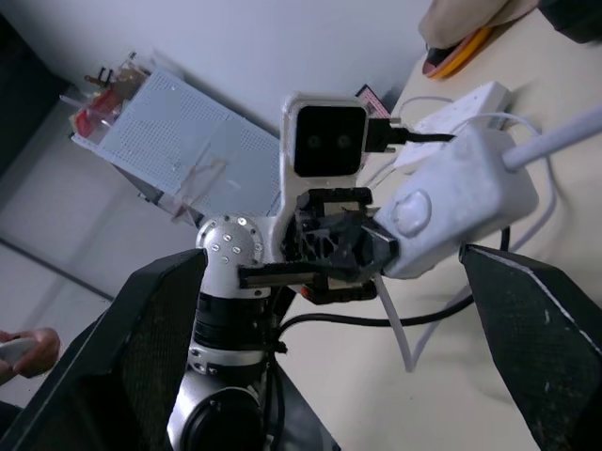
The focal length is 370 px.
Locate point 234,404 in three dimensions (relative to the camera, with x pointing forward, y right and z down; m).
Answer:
(0.261, -0.043, 0.127)

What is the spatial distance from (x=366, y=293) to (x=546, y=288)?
131 mm

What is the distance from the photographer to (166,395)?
7.2 centimetres

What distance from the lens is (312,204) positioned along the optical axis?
19.5 cm

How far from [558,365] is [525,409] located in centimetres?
1.5

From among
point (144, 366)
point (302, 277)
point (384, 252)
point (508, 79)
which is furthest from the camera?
point (508, 79)

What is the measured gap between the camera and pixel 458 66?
0.617 m

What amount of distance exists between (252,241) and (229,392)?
110 millimetres

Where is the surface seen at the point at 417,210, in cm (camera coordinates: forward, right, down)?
(11.1, 3.7, -0.4)

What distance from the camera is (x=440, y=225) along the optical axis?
0.105m

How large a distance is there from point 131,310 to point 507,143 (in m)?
0.097

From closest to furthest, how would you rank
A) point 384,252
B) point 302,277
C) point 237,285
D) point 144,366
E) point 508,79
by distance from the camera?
point 144,366, point 384,252, point 302,277, point 237,285, point 508,79

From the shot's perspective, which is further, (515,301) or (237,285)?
(237,285)

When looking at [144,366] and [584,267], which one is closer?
[144,366]

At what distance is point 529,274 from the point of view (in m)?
0.072

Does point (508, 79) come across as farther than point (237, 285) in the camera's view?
Yes

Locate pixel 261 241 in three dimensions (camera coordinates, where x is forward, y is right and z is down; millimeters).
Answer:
(278, -25, 12)

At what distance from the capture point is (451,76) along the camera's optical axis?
24.98 inches

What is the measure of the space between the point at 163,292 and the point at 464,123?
1.447 feet

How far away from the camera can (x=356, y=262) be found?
139 mm

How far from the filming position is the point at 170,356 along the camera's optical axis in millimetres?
75

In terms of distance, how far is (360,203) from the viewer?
19.6cm
